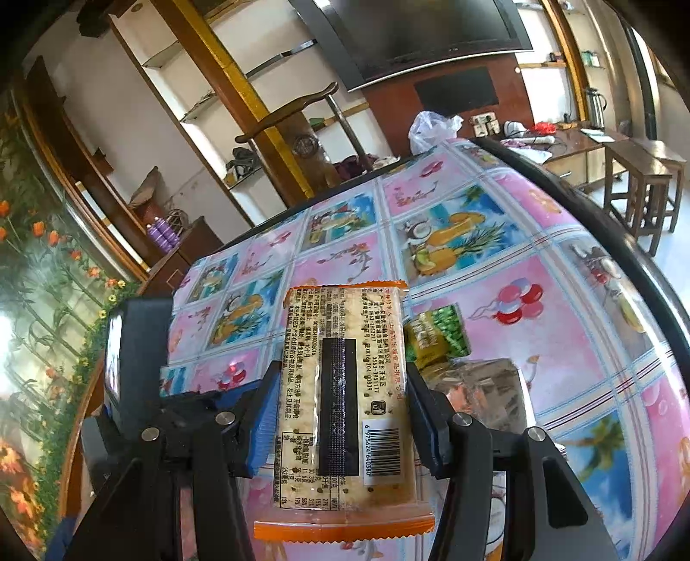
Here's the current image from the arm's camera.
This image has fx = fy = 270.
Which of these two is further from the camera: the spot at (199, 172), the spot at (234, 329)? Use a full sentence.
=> As for the spot at (199, 172) and the spot at (234, 329), the farther away is the spot at (199, 172).
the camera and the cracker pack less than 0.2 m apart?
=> yes
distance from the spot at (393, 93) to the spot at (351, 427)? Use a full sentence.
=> The direct distance between the spot at (393, 93) and the spot at (351, 427) works out to 1.558 m.
